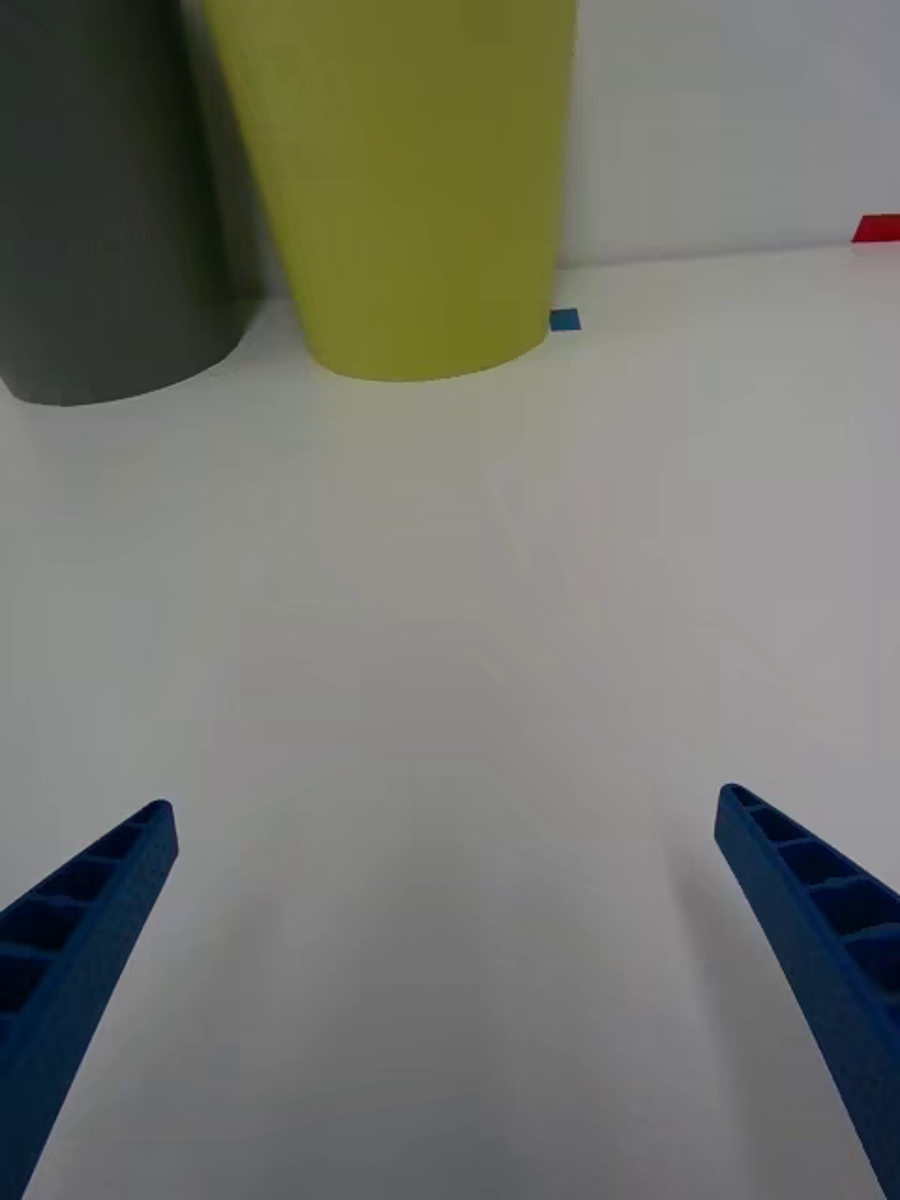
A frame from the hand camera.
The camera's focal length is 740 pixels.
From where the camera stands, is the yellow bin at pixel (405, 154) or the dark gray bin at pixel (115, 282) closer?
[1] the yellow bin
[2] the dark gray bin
[1] the yellow bin
